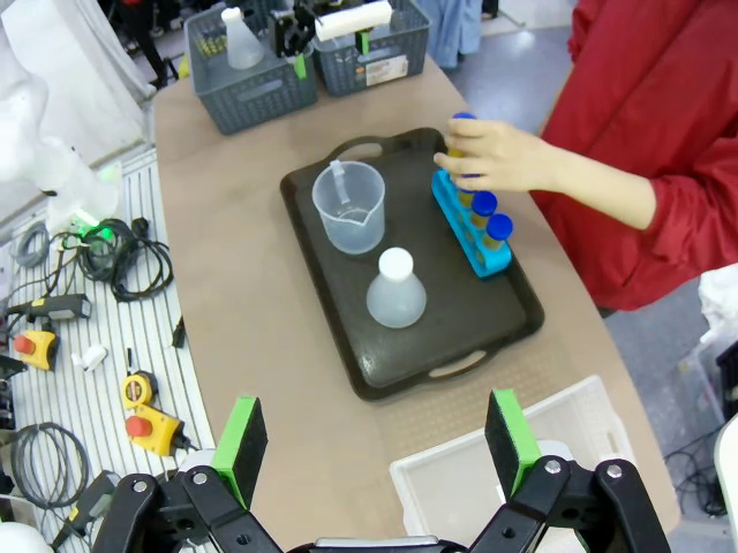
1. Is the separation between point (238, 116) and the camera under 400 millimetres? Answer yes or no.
no
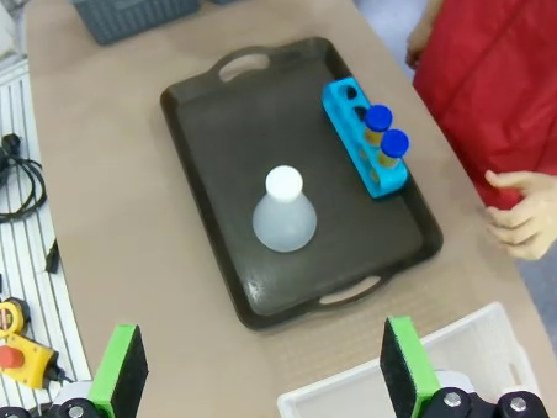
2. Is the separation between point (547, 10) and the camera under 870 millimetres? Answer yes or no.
yes
